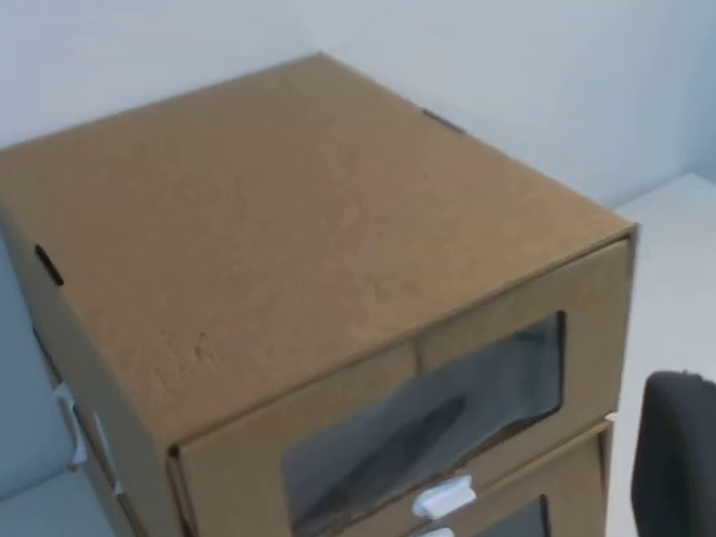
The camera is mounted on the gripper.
The shoe box at column 285, row 238 and the spot at column 521, row 14: which is further from the camera?

spot at column 521, row 14

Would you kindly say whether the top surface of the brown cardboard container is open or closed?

Closed

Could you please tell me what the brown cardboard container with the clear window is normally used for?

Storing things

I need to know: is the surface at column 193, row 232 over 0.3 meters from the camera?

Yes

Compare the surface at column 212, row 422 with the surface at column 9, row 70: which one is closer to the camera?

surface at column 212, row 422

If I'm looking through this camera, how far away is the surface at column 435, row 275? (in m)

0.440

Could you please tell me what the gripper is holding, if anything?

Nothing visible

